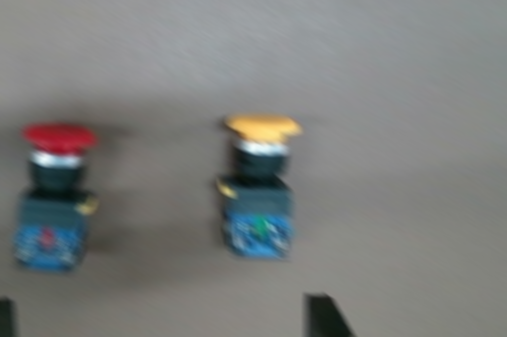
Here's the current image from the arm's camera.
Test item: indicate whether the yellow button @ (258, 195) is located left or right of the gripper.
Right.
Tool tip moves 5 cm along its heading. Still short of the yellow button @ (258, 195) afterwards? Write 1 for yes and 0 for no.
1
